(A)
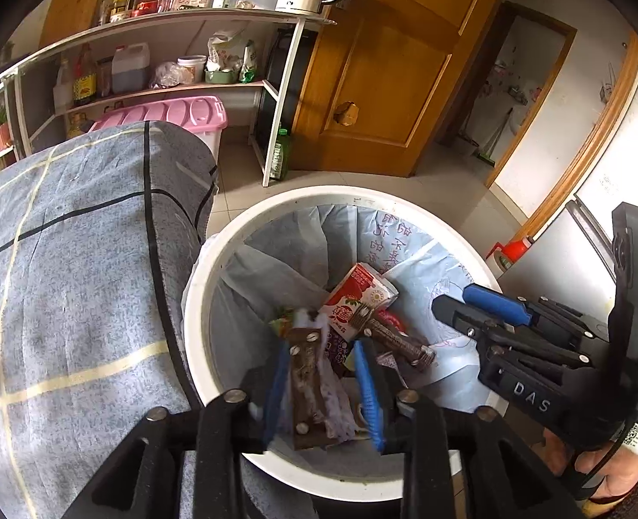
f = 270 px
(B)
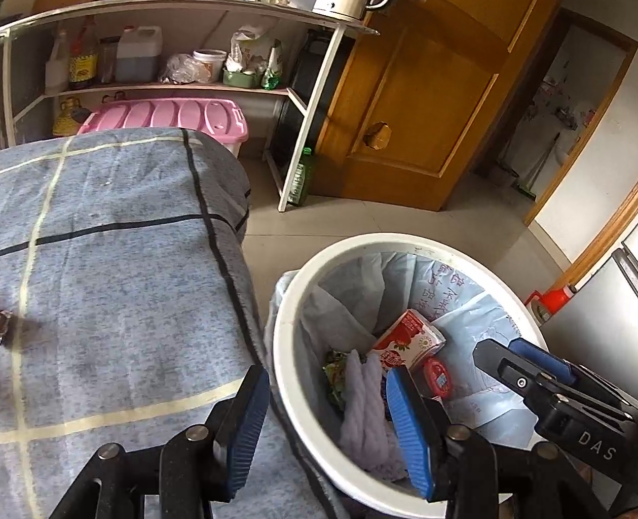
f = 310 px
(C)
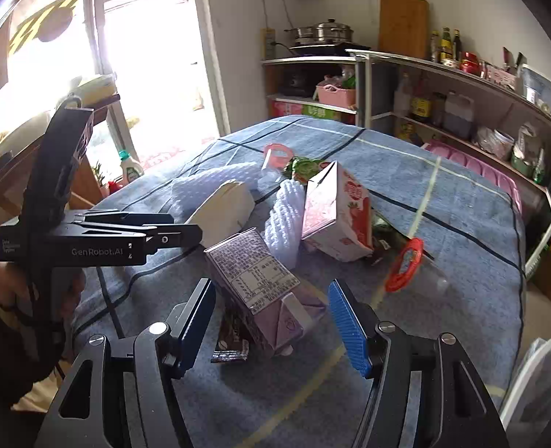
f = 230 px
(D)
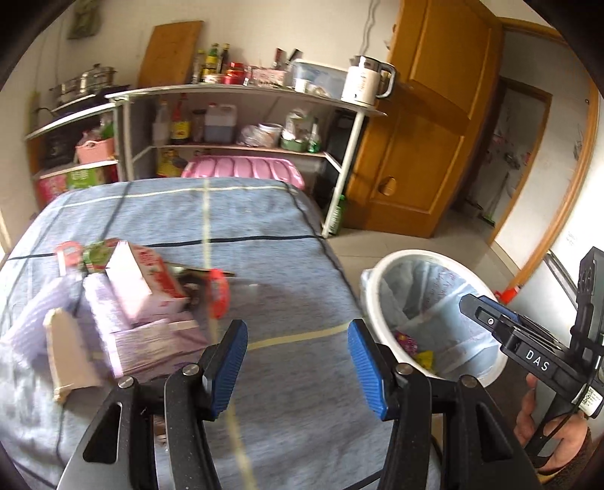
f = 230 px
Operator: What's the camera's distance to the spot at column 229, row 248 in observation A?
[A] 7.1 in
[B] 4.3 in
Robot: A
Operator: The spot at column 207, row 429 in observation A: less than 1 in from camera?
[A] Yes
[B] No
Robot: B
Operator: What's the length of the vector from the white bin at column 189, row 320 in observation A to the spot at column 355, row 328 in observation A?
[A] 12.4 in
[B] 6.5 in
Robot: B
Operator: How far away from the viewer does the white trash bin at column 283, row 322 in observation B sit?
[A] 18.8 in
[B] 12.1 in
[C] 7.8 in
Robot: C
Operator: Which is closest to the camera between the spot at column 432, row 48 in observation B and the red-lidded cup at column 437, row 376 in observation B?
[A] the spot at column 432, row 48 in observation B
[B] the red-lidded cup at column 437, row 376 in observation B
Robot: B
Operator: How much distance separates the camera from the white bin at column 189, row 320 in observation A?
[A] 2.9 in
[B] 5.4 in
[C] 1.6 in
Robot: B
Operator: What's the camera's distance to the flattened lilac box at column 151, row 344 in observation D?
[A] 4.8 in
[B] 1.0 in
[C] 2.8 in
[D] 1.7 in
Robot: A
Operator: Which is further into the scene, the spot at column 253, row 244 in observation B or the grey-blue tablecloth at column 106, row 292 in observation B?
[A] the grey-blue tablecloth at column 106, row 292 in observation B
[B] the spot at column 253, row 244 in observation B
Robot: B
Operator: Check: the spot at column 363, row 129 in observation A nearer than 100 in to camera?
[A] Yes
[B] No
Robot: A
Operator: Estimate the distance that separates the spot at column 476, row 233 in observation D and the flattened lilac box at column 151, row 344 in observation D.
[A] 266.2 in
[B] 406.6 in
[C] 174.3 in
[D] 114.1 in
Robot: D
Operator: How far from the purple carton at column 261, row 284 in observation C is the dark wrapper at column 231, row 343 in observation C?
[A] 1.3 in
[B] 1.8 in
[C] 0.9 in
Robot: B
